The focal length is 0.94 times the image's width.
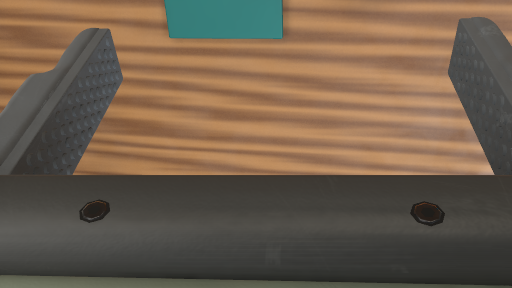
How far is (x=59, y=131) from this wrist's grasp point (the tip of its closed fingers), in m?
0.074

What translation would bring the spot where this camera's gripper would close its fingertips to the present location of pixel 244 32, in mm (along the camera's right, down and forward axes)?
(-20, -82, 331)

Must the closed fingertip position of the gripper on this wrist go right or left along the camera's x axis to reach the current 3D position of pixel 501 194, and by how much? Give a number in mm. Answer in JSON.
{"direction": "right", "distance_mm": 29}

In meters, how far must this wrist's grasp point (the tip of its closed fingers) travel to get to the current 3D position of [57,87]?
0.070

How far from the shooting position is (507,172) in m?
0.114

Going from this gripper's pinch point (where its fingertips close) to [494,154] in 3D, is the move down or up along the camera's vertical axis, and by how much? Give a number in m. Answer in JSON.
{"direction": "down", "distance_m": 0.034}

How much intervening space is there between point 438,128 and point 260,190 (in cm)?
48.6

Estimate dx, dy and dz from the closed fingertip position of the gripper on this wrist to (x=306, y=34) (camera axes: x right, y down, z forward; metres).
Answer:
(0.043, -0.080, 0.329)

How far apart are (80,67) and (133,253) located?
0.087 m

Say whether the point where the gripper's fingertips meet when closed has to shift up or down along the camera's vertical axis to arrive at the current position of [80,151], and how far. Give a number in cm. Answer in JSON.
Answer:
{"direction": "down", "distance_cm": 3.3}

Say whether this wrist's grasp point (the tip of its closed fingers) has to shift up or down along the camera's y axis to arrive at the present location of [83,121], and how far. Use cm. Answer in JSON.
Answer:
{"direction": "down", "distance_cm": 2.5}

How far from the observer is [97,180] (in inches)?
3.18

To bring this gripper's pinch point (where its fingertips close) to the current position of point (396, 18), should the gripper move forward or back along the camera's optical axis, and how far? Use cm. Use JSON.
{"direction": "forward", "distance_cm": 30.8}

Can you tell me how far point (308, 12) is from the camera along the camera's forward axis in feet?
1.568

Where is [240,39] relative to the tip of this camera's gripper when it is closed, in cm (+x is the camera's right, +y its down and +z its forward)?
(-2.4, -7.7, 34.2)

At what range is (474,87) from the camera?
13.6 cm

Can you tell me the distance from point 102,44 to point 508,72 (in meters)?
0.117

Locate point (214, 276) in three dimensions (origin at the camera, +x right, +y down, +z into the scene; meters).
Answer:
(-0.006, 0.018, 0.066)

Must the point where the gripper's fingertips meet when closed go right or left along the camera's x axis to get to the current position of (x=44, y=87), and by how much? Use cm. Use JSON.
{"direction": "left", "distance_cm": 6.5}

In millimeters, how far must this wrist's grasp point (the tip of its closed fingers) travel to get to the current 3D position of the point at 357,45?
347
